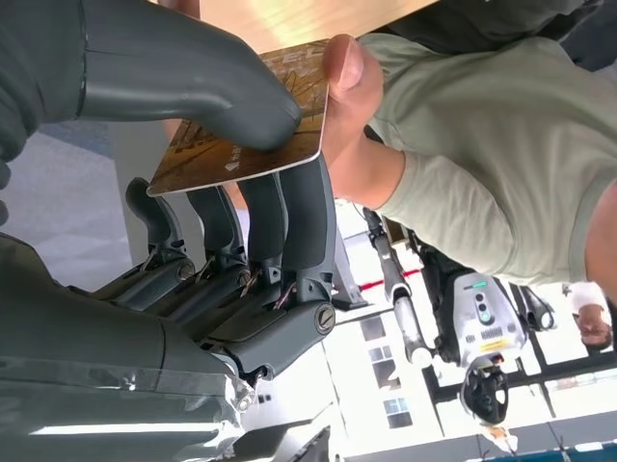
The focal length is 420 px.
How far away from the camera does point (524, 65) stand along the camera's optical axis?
1.941 feet

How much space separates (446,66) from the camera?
653 mm

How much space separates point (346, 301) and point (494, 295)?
1629 millimetres

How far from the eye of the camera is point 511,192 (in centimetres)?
53.1

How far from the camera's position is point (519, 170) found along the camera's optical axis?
536 mm

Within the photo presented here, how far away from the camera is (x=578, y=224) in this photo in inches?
20.41

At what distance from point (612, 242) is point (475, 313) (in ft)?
4.16

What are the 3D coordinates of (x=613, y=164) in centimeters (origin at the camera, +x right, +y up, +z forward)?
(38.0, 8.4, 52.2)

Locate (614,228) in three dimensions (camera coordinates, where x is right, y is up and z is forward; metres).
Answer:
(0.371, 0.003, 0.507)

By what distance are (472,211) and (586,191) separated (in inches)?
6.19

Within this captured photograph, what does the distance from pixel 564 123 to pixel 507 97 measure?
0.08m

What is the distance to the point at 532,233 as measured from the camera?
0.53 metres

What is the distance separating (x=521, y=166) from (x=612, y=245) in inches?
5.60

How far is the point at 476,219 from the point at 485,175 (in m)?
0.09

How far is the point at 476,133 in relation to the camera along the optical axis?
58.0cm

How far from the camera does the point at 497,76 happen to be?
60.0 centimetres

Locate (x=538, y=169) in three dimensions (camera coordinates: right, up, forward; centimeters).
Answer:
(29.1, 7.8, 53.0)

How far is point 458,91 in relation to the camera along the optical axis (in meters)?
0.62
